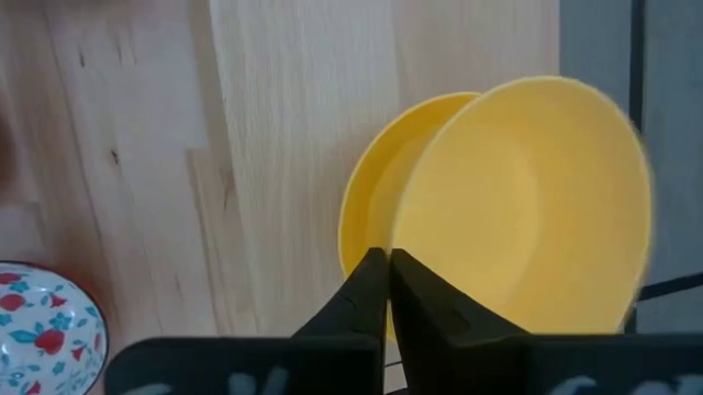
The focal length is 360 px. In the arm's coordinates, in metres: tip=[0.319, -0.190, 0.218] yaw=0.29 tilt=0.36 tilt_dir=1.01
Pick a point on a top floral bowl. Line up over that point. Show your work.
Top floral bowl: at (52, 322)
Where the gripper would land: (330, 215)
Gap right in the picture ≈ -0.198 m
Gap up in the picture ≈ -0.100 m
Picture right, in the arm's axes = (cos(yaw), sin(yaw)) = (cos(0.29), sin(0.29)) = (0.958, 0.286)
Picture up, in the arm's axes = (-sin(yaw), cos(yaw)) = (-0.286, 0.958)
Move = gap right × picture right + gap up × picture up = -0.198 × (0.958, 0.286) + (-0.100) × (-0.286, 0.958) = (-0.161, -0.152) m
Target = tip + move = (0.319, -0.190) + (-0.161, -0.152) = (0.158, -0.342) m
Distance to move = √((-0.161)² + (-0.152)²) = 0.221 m
Lined up before moving (within 0.02 m)? 0.221 ≥ 0.02, so no
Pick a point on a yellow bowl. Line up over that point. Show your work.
Yellow bowl: at (523, 215)
Where the gripper would land: (330, 215)
Gap right in the picture ≈ 0.068 m
Gap up in the picture ≈ 0.008 m
Picture right, in the arm's axes = (cos(yaw), sin(yaw)) = (cos(0.29), sin(0.29)) = (0.958, 0.286)
Picture up, in the arm's axes = (-sin(yaw), cos(yaw)) = (-0.286, 0.958)
Move = gap right × picture right + gap up × picture up = 0.068 × (0.958, 0.286) + 0.008 × (-0.286, 0.958) = (0.063, 0.027) m
Target = tip + move = (0.319, -0.190) + (0.063, 0.027) = (0.382, -0.163) m
Distance to move = √(0.063² + 0.027²) = 0.069 m
Lined up before moving (within 0.02 m)? 0.069 ≥ 0.02, so no
